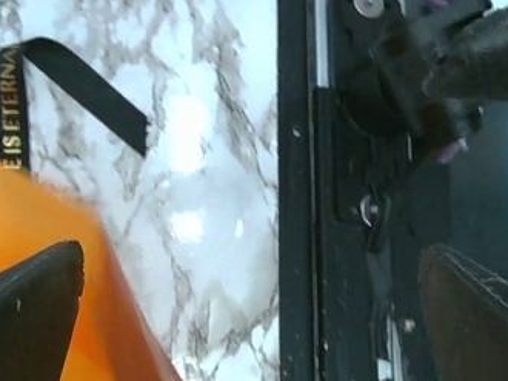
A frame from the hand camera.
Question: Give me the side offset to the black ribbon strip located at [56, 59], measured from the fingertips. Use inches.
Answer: 5.7 in to the left

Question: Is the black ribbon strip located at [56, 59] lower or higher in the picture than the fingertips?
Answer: higher

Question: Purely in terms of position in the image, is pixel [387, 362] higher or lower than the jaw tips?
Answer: lower

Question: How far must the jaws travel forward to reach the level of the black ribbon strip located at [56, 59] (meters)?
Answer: ~0.251 m

